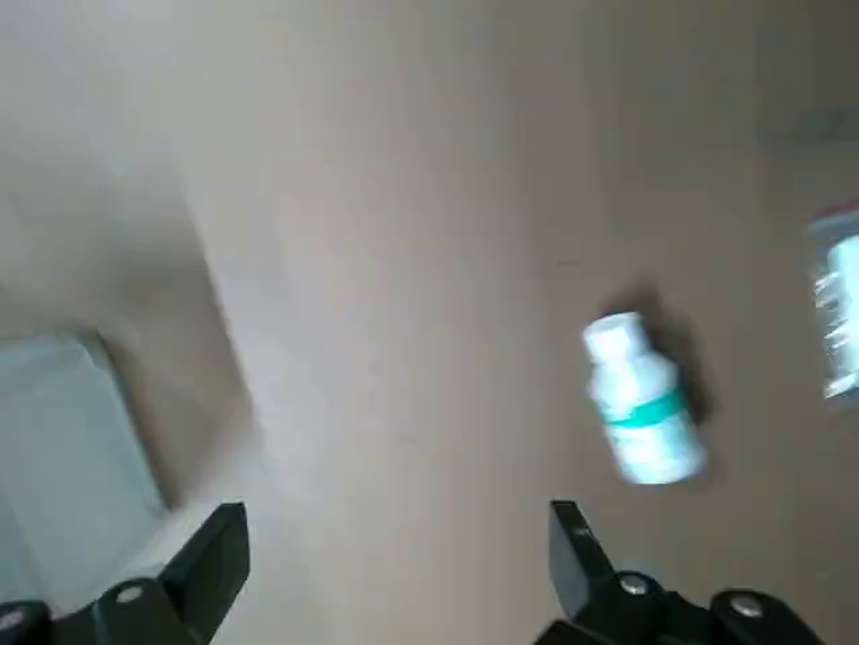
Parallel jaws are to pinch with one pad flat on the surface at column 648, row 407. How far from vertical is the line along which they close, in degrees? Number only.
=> 6
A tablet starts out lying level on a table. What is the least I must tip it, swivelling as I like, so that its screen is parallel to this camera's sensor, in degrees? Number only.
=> 16
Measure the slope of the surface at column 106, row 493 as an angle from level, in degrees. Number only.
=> 90
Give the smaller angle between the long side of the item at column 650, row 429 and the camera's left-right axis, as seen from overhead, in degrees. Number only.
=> 62
